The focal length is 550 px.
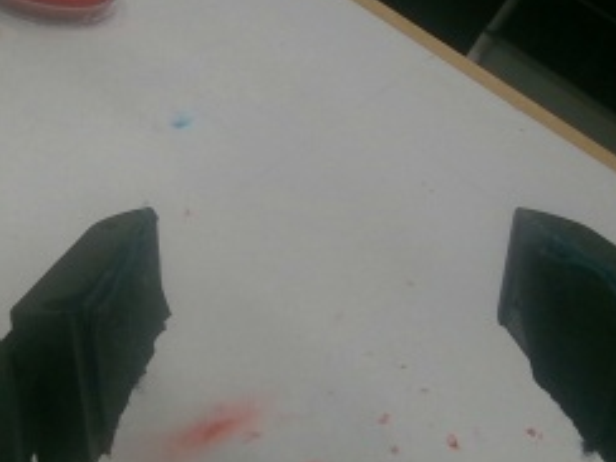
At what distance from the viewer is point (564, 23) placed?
58.75 inches

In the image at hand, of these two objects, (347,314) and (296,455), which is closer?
(296,455)

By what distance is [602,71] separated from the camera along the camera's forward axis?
1497 millimetres

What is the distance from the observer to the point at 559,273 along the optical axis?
8.2cm

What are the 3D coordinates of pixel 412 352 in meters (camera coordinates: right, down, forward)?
(0.041, 0.047, 0.216)

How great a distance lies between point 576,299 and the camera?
78 mm

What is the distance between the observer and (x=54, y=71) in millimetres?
249

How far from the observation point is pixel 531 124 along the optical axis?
1.403 ft

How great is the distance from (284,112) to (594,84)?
149.5cm

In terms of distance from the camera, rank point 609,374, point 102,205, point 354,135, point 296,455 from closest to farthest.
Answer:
point 609,374, point 296,455, point 102,205, point 354,135

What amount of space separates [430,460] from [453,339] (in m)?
0.059

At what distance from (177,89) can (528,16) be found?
151.3cm

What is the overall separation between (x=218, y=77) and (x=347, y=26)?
16.1 cm

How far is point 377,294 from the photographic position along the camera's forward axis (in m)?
0.232

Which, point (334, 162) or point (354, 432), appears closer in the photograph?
point (354, 432)

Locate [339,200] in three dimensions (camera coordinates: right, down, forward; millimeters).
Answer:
(15, -15, 266)

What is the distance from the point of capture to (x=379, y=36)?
0.434m

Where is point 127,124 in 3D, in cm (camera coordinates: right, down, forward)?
(-8.1, -4.8, 24.3)

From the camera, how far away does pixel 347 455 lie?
0.573 ft

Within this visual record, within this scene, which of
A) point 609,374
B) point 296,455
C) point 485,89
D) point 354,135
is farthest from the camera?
point 485,89

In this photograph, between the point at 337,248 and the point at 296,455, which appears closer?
the point at 296,455

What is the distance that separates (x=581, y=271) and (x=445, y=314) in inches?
6.57

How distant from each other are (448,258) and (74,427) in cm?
22.2
